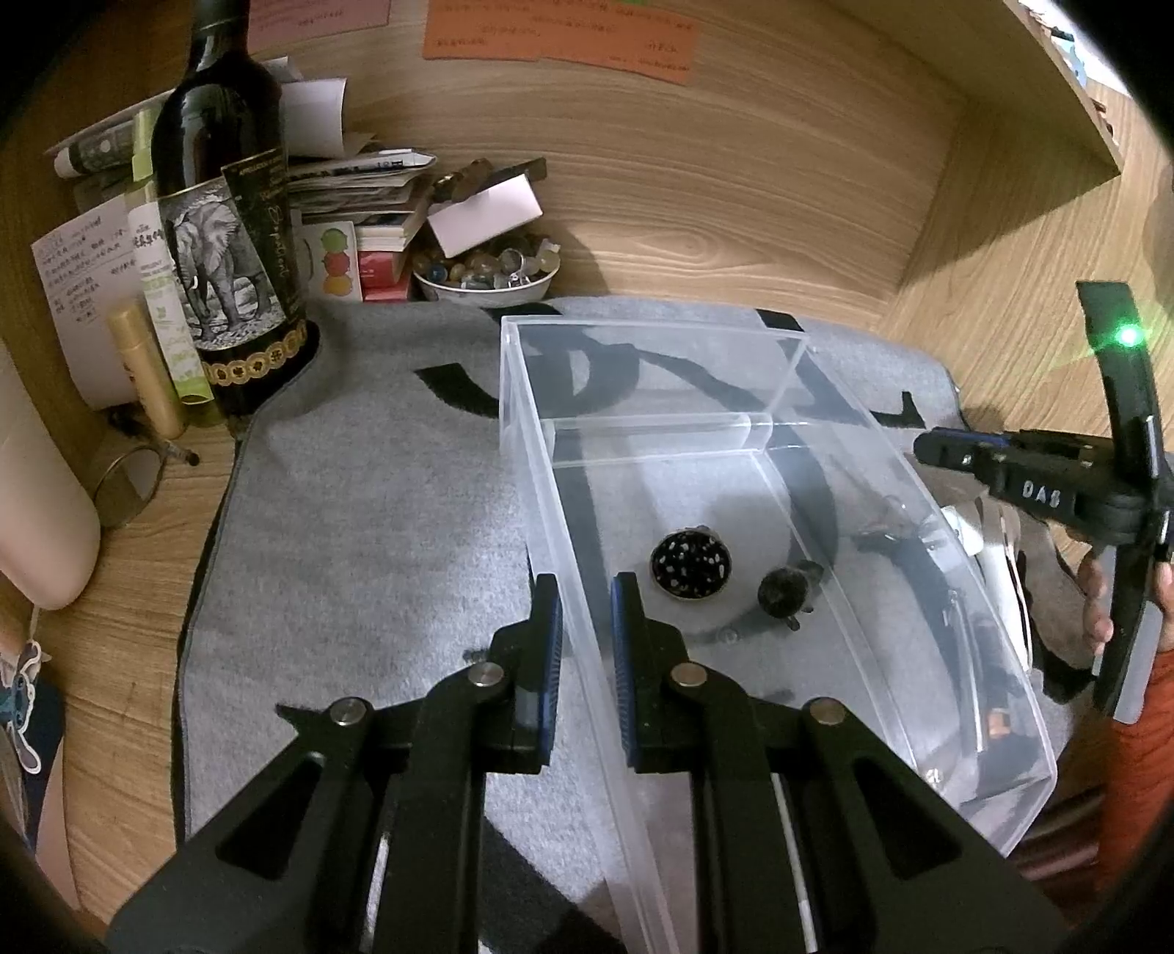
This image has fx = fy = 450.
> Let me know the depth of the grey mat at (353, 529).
Roughly 18.3 centimetres.
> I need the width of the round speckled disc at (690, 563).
Roughly 3.1 centimetres.
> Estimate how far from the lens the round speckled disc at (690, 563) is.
Roughly 17.9 centimetres.
